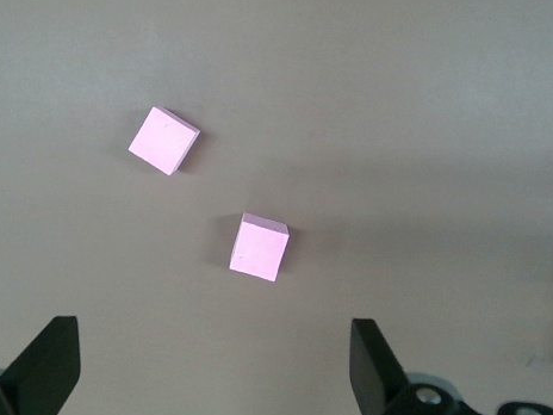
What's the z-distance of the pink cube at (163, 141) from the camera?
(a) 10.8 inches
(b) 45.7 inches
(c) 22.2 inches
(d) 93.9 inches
(c) 22.2 inches
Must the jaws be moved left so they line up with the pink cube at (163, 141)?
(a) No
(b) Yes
(b) Yes
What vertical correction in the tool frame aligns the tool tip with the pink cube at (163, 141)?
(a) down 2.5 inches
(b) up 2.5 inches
(b) up 2.5 inches
